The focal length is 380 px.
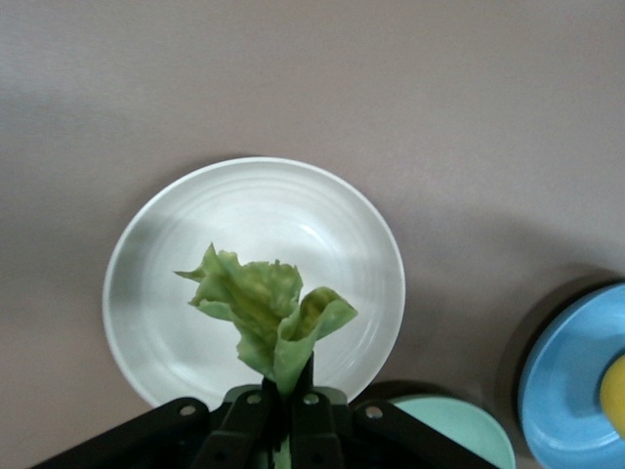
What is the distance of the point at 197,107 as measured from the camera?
24.3 cm

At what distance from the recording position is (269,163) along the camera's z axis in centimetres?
23.7

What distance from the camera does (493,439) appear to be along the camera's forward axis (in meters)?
0.322

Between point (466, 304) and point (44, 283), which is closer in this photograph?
point (44, 283)

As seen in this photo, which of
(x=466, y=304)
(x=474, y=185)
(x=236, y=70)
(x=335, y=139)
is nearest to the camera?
(x=236, y=70)

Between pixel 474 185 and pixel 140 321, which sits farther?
pixel 474 185

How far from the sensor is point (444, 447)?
0.315ft

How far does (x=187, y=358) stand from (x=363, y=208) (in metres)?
0.162

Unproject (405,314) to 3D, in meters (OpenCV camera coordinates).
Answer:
(0.072, 0.060, 0.302)

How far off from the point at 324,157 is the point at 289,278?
147 mm

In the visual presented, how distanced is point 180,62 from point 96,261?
5.54 inches

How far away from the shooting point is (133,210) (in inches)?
9.79

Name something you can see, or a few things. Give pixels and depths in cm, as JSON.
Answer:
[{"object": "wrinkly green lettuce leaf", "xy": [267, 313], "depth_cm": 13.4}]

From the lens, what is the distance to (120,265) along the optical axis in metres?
0.231

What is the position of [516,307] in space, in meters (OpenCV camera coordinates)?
(0.171, 0.059, 0.321)

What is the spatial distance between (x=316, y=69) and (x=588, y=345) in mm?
325

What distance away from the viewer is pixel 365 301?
0.915 feet

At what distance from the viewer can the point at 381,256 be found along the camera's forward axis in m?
0.267
